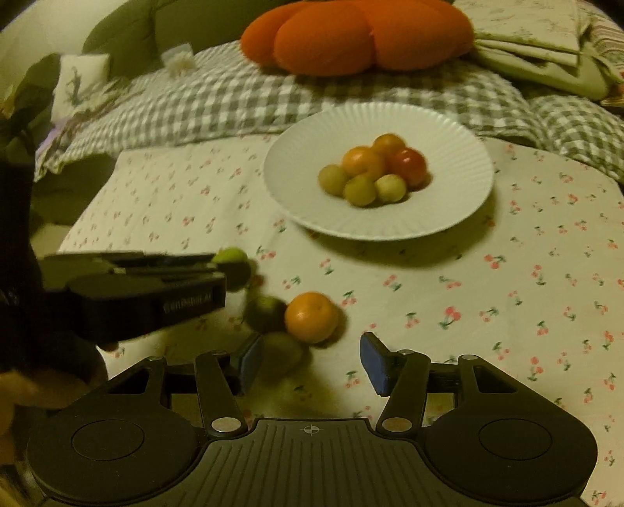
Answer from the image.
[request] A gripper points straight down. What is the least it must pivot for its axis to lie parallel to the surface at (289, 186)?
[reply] 59 degrees
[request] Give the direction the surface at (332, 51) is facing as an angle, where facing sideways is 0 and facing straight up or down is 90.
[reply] 7 degrees
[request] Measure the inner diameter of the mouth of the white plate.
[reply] 0.20 m
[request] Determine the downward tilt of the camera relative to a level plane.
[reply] 52 degrees
